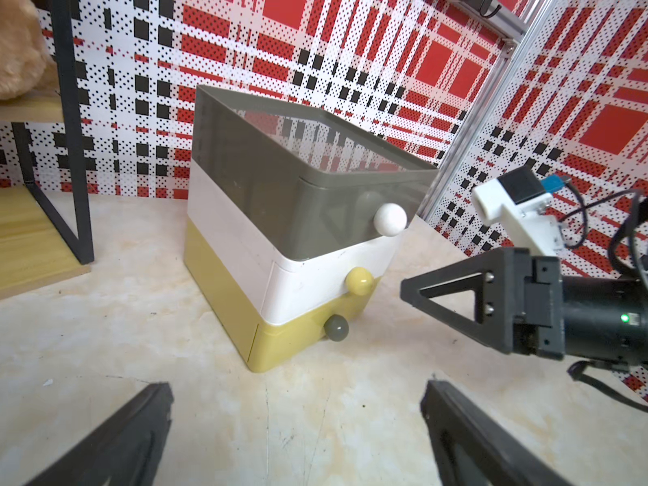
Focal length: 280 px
Query: After giving the photo a quarter turn to the right, is the gripper below or above the yellow knob at pixel [358, 280]?
Result: Above.
Query: Judging by the camera image, is 'the gripper is not to the left of the white knob at pixel [391, 216]' false or true?
Result: False.
Query: Scanning the camera image from right to left, does the white knob at pixel [391, 216] show up later than the gripper?
Result: No.
